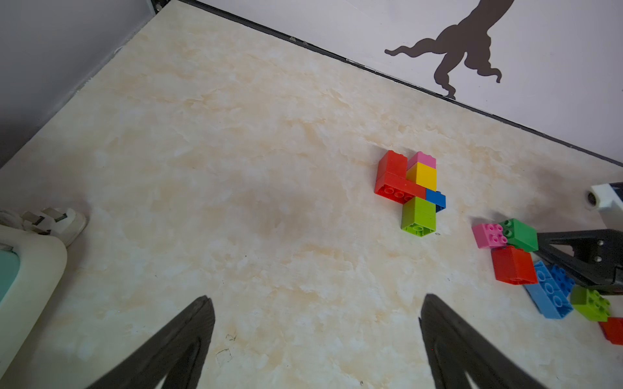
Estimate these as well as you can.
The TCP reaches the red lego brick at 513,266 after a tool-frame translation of 27 centimetres to the right, 13 centimetres down and 15 centimetres forward.
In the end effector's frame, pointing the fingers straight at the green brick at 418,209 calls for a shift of 14 centimetres to the right and 7 centimetres down.
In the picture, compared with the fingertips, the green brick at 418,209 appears higher.
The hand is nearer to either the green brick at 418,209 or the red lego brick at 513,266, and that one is the green brick.
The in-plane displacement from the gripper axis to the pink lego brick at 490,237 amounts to 25 centimetres to the right and 12 centimetres down.
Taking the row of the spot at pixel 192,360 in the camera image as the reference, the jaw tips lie above it.
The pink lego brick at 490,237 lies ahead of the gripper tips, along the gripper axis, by 19 centimetres.
